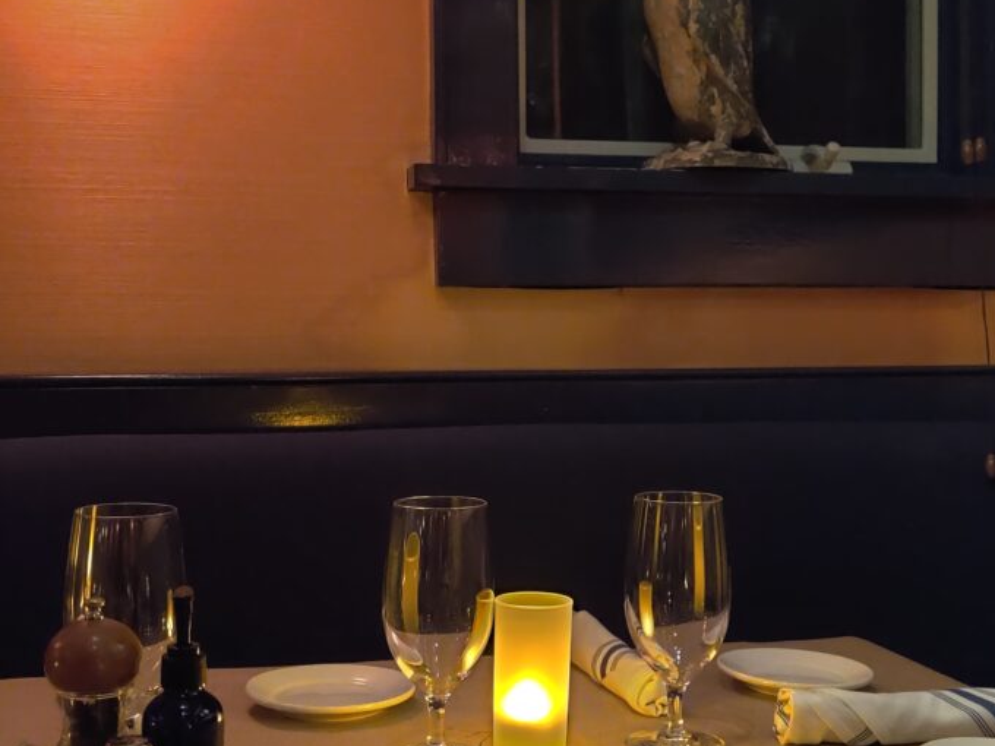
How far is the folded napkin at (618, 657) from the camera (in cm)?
110.5
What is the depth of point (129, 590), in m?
0.76
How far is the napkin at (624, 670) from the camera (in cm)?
110.5
